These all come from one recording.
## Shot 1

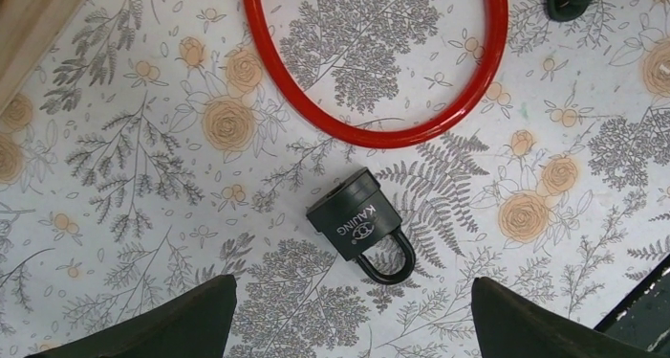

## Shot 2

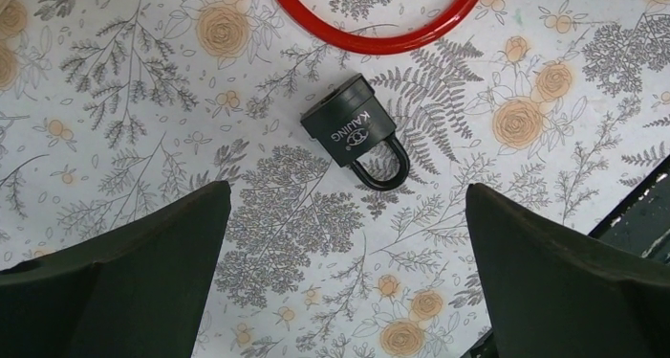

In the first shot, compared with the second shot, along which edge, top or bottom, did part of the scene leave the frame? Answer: bottom
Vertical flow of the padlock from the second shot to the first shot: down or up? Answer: down
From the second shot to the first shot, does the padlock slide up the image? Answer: no
